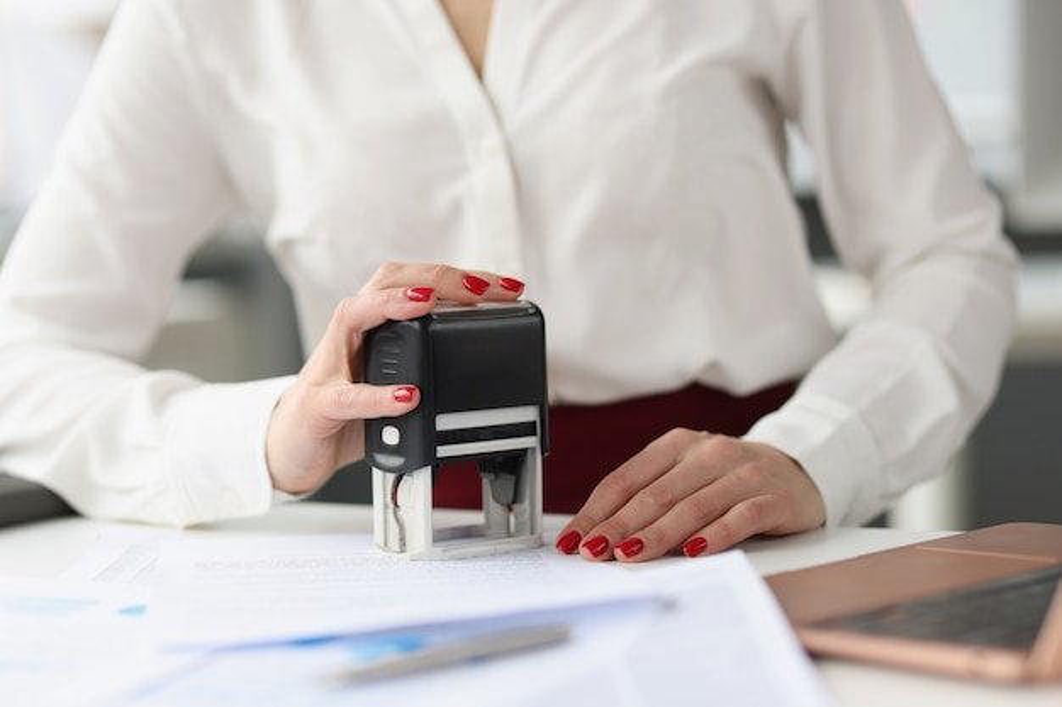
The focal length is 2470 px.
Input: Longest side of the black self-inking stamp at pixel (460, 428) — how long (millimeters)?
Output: approx. 98 millimeters
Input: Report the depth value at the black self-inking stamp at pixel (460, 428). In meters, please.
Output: approx. 0.952 meters
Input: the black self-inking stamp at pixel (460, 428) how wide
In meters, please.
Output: approx. 0.069 meters
